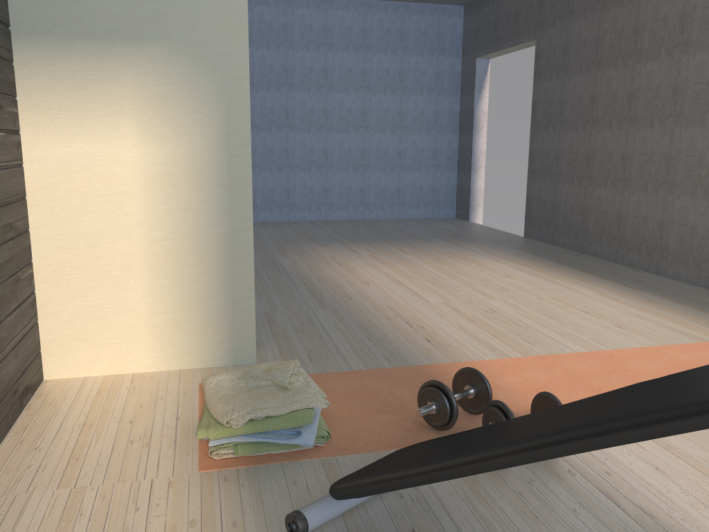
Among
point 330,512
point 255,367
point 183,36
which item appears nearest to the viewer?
point 330,512

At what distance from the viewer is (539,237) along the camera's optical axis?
641cm

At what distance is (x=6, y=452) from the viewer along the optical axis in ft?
6.42

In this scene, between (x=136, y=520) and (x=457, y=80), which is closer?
(x=136, y=520)

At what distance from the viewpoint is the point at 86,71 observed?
7.82 ft

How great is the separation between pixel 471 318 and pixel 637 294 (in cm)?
137

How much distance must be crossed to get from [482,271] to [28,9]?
11.6 ft

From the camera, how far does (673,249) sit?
4.60 metres

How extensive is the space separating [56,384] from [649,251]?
429 cm

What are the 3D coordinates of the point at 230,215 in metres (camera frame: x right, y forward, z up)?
(-0.53, 2.62, 0.21)

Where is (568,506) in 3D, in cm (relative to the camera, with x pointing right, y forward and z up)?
(59, 169, -66)

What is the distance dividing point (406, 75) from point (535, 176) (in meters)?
2.51

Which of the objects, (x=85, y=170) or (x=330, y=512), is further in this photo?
(x=85, y=170)

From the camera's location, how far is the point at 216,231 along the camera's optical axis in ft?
8.58

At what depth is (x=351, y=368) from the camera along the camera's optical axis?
2.72m

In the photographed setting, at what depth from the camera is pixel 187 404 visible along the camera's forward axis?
233cm

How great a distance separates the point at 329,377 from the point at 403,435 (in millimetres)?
587

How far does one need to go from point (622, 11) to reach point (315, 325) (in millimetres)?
3798

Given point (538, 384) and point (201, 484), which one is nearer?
point (201, 484)

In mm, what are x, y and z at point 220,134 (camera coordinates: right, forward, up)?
(-555, 2545, 547)

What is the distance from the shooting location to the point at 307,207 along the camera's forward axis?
8.01 m

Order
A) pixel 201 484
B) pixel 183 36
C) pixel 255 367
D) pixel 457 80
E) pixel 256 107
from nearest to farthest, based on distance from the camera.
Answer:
1. pixel 201 484
2. pixel 255 367
3. pixel 183 36
4. pixel 256 107
5. pixel 457 80

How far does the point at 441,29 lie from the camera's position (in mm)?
7994
